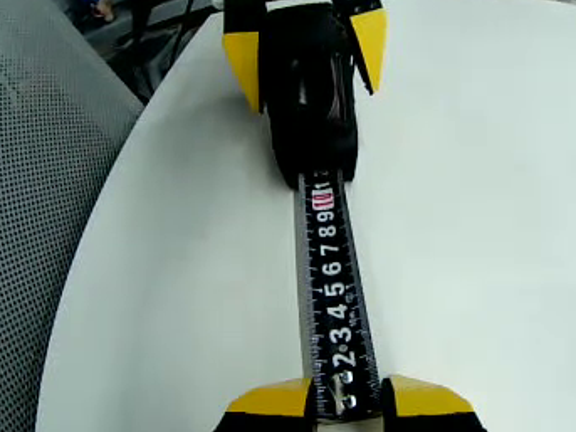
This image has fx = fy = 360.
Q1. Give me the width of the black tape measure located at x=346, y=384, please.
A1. 24 mm.

